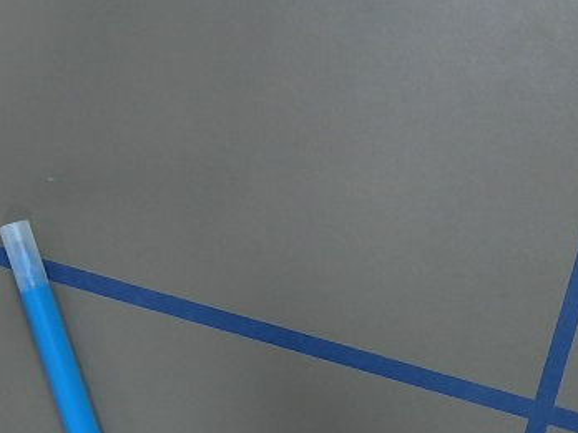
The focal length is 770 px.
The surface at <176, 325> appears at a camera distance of 40cm.
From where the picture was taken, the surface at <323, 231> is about 40cm away.
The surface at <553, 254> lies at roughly 40cm from the camera.
